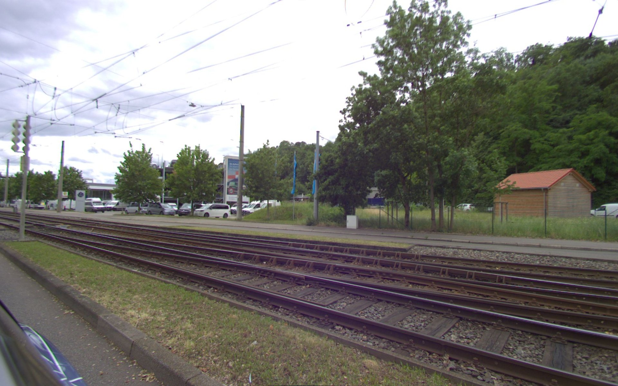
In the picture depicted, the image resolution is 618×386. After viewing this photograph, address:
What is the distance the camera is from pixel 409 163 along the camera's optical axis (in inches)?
1002

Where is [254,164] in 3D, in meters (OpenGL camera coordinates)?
(-4.65, 2.49, -29.95)

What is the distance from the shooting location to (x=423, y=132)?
21030 mm

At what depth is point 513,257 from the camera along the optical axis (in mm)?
9800

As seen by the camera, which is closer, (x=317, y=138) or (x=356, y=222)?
(x=356, y=222)

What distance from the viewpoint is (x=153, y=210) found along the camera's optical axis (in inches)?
1865

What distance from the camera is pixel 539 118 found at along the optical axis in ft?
165

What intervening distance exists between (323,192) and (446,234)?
30.8 ft

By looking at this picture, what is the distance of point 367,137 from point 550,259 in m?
12.8

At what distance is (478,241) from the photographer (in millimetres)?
16748

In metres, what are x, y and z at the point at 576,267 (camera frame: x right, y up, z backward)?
(7.47, -2.01, -8.82)

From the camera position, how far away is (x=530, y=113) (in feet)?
165

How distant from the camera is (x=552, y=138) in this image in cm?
4473

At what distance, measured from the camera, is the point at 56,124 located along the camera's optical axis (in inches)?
696

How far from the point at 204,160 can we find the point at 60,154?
30036mm

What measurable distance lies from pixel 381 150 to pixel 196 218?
81.0 ft

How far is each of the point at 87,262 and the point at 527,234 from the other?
20.8m

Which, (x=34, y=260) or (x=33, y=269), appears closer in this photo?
(x=33, y=269)

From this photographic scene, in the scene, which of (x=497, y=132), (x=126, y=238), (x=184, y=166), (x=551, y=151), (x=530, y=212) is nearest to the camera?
(x=126, y=238)

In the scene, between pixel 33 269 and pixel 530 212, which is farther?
pixel 530 212

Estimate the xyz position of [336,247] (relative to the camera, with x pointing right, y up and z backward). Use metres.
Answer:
(1.17, -1.95, -11.52)

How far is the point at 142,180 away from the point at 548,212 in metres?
48.7

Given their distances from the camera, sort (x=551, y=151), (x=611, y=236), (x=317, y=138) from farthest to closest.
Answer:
(x=551, y=151) → (x=317, y=138) → (x=611, y=236)
